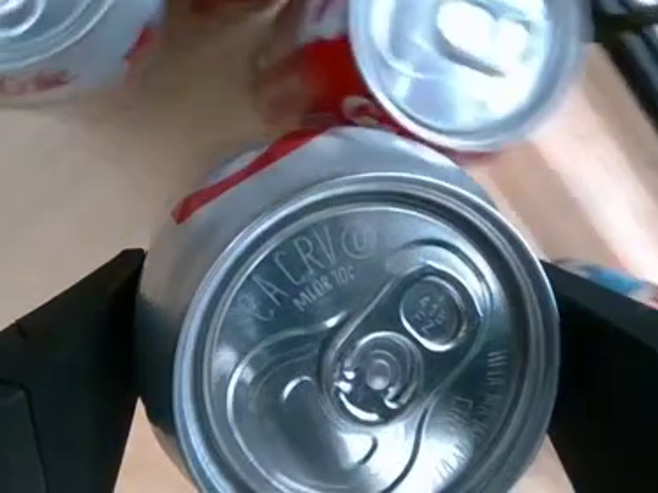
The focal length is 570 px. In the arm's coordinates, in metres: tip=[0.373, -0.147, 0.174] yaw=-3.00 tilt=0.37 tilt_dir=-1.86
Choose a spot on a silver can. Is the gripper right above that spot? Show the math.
Silver can: pixel (350, 321)
Where the gripper would land: (342, 272)
Error right in the image: about -0.007 m
Error up in the image: about -0.001 m
Image right, in the arm's axes = (cos(yaw), sin(yaw)) = (cos(-3.00), sin(-3.00)) = (-0.990, -0.141)
Image up, in the arm's axes = (-sin(yaw), cos(yaw)) = (0.141, -0.990)
Move = error right * image right + error up * image up = -0.007 * (-0.990, -0.141) + (-0.001) * (0.141, -0.990) = (0.007, 0.002) m
Goal = tip + move = (0.373, -0.147) + (0.007, 0.002) = (0.380, -0.145) m
Length of the move = sqrt(0.007^2 + 0.002^2) = 0.007 m
Lined up (within 0.02 m)? 0.007 < 0.02, so yes
